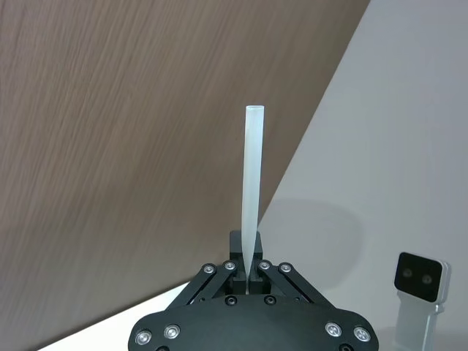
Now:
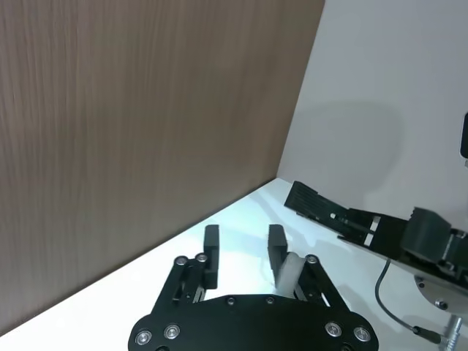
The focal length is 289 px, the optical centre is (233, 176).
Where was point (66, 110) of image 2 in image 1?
[82, 188]
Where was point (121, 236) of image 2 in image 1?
[89, 300]
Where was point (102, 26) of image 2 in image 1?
[132, 128]
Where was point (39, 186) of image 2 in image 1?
[36, 249]
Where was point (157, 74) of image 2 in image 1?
[164, 164]
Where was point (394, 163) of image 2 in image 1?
[351, 266]
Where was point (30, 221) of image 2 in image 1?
[15, 280]
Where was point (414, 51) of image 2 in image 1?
[377, 175]
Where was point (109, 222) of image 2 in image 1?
[83, 286]
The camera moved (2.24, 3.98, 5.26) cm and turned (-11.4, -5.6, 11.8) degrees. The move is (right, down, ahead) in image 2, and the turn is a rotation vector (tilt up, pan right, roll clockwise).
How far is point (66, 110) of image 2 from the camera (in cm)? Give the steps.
Same point in image 1: (82, 188)
Lens distortion: small
Corrected for the turn = (82, 188) rotated by (11.4, 5.6, -11.8) degrees = (116, 158)
Parallax in x = 116 - 66 = 50 px
Pixels from centre = 116 - 233 = -117 px
Depth = (focal length · move right - pixels from centre · move ahead) / parallax = (289 · 2.24 - (-117) · 5.26) / 50 = (647.36 - (-615.42)) / 50 = 1262.78 / 50 = 25.3 cm
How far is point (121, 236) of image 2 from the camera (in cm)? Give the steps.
Same point in image 1: (89, 300)
Lens distortion: small
Corrected for the turn = (89, 300) rotated by (11.4, 5.6, -11.8) degrees = (150, 254)
Parallax in x = 150 - 121 = 29 px
Pixels from centre = 150 - 233 = -83 px
Depth = (focal length · move right - pixels from centre · move ahead) / parallax = (289 · 2.24 - (-83) · 5.26) / 29 = (647.36 - (-436.58)) / 29 = 1083.94 / 29 = 37.4 cm
